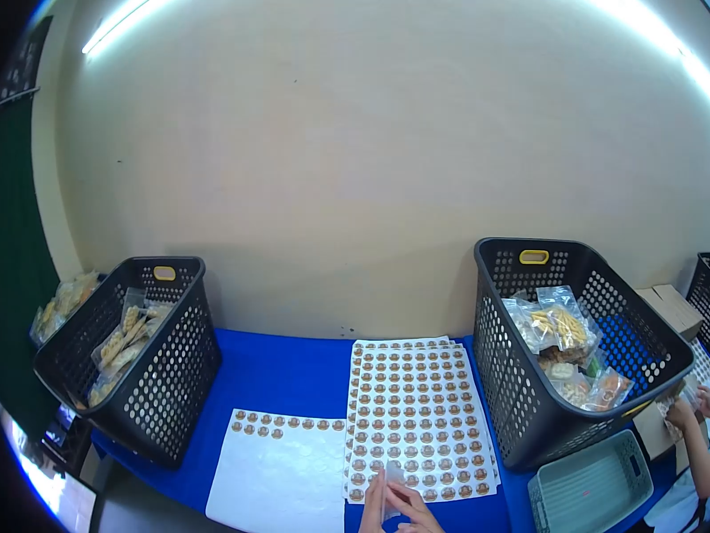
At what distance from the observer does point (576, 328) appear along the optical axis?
54.7 centimetres

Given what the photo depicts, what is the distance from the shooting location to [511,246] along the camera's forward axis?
2.123 feet

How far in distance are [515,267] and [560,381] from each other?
346 millimetres

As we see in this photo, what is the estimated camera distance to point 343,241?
732mm

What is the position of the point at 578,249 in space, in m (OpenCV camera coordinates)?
(0.645, -0.045, 0.593)

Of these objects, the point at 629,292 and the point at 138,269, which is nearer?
the point at 629,292

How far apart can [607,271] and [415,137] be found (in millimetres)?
656

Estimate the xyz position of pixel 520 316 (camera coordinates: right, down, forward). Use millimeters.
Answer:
(446, 141, 633)

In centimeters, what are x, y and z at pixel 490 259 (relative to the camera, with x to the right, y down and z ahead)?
(35.8, -1.7, 66.2)

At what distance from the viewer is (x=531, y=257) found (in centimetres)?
65.1

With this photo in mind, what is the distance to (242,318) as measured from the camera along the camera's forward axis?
878mm

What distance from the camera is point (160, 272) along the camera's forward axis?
70.0 centimetres

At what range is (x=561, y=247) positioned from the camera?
0.621m

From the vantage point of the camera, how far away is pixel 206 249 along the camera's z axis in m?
0.766

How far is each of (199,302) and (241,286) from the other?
0.193m

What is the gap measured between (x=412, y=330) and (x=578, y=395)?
20.99 inches

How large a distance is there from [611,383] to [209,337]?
106.7 centimetres

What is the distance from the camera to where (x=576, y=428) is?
0.242 metres

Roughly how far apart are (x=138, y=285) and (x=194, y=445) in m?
0.550
